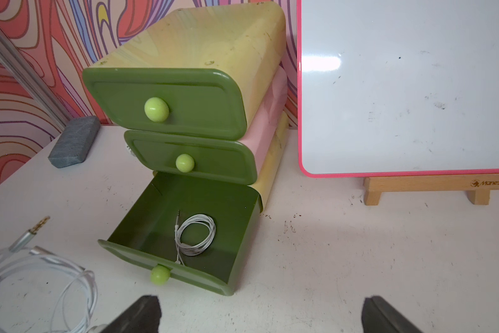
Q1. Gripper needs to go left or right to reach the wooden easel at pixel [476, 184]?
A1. right

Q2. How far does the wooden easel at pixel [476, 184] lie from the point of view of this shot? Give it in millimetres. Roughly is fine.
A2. 290

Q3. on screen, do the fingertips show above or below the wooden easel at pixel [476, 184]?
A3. below

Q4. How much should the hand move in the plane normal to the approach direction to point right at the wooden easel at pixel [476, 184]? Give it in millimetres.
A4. 291 to the right; 37 down

